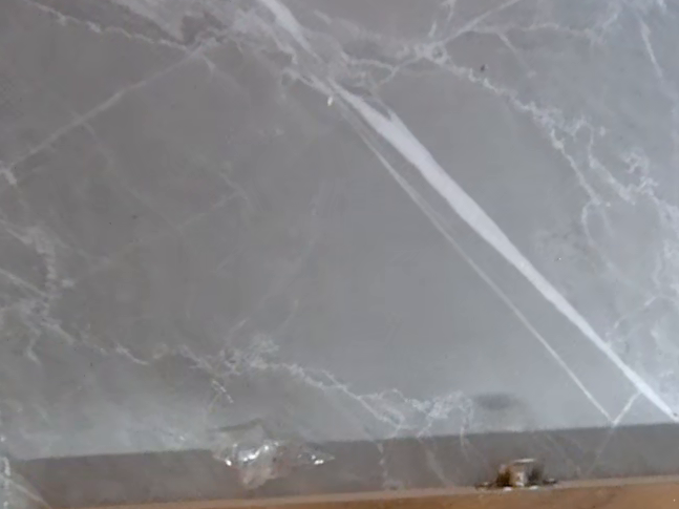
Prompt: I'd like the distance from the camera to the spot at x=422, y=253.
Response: I'd say 17.8 centimetres.

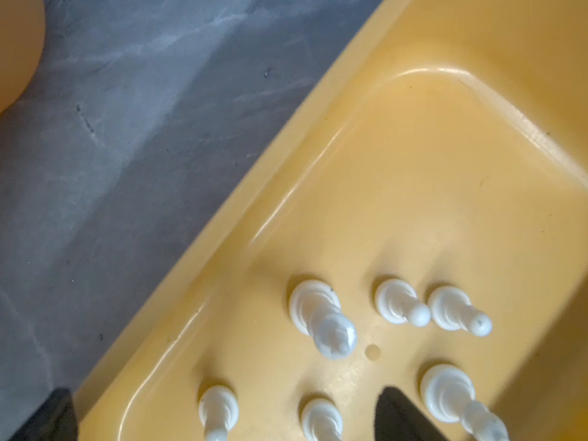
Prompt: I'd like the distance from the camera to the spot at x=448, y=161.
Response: I'd say 17.7 centimetres.

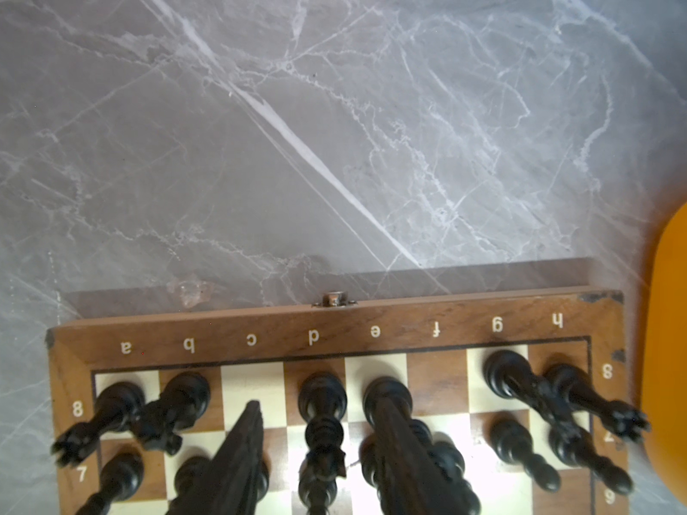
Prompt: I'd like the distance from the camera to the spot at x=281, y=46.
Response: I'd say 12.7 centimetres.

